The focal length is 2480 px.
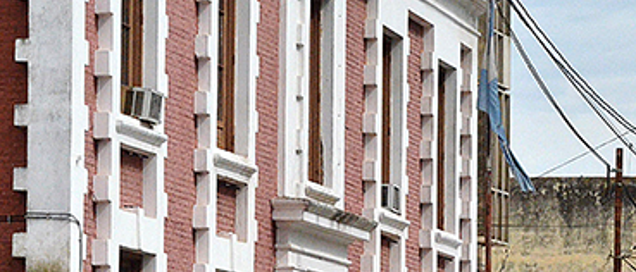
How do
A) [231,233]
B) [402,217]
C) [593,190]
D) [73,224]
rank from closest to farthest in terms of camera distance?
[73,224] → [231,233] → [402,217] → [593,190]

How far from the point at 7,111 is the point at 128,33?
2463 millimetres

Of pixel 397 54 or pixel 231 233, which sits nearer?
pixel 231 233

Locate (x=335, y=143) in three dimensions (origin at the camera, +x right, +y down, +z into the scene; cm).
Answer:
(22, 10, 3108)

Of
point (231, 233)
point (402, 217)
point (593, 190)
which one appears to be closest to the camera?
point (231, 233)

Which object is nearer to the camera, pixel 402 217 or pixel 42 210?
pixel 42 210

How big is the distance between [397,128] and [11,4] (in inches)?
449

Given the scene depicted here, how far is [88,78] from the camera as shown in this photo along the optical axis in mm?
23701

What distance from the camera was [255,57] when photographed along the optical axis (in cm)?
2837

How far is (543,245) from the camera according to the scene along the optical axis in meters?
71.2

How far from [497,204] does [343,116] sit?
40150 mm

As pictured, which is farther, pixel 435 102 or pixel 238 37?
pixel 435 102

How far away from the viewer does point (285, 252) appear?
29056mm

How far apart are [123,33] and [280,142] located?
14.1 feet

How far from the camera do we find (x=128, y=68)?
25.4 m

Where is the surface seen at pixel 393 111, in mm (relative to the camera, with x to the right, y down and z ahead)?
(1041, -344, 34115)

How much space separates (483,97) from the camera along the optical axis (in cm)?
4057

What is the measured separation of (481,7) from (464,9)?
1.49 feet

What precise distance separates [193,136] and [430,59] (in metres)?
9.35

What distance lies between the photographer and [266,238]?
2875 cm

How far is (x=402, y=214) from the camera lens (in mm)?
33912

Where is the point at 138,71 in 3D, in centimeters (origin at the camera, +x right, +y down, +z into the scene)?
(-185, -67, 2558)

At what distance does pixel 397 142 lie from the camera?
34.0 m
